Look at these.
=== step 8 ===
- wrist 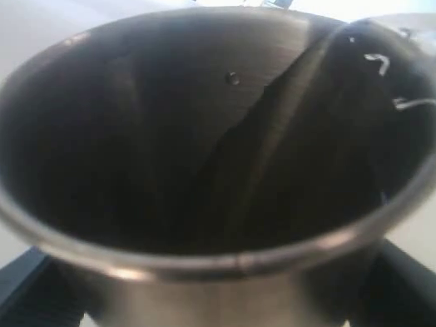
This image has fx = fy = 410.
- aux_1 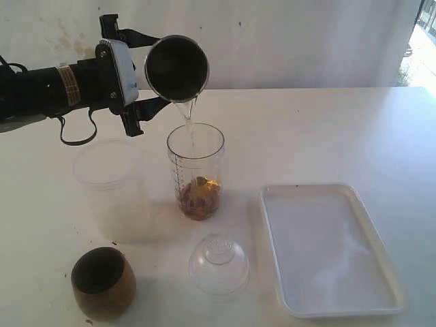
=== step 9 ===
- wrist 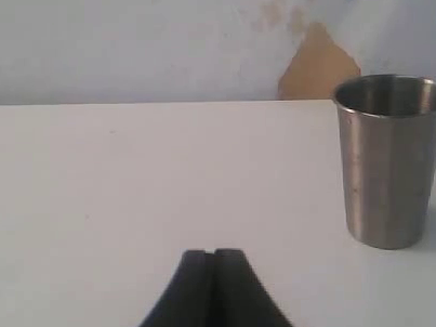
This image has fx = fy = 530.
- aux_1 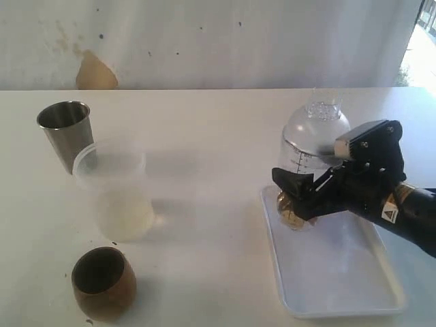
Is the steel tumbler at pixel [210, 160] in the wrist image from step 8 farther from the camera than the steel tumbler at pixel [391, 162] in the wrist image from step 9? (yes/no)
No.

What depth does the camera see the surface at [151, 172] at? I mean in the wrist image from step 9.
Around 57.3 cm.

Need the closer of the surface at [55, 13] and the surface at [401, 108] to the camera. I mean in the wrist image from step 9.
The surface at [401, 108].

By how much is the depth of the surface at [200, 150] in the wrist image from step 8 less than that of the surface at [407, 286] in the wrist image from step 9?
25.2 cm.

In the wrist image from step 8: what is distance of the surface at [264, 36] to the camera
Around 12.2 cm.

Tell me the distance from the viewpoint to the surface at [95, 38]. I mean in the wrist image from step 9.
Around 74.4 cm.

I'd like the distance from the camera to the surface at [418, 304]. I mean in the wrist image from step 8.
Around 8.0 cm.

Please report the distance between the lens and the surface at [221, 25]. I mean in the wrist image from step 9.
Around 72.2 cm.

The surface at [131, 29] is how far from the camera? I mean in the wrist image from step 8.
Around 12.0 cm.

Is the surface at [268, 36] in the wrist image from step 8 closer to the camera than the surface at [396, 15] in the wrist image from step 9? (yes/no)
Yes.

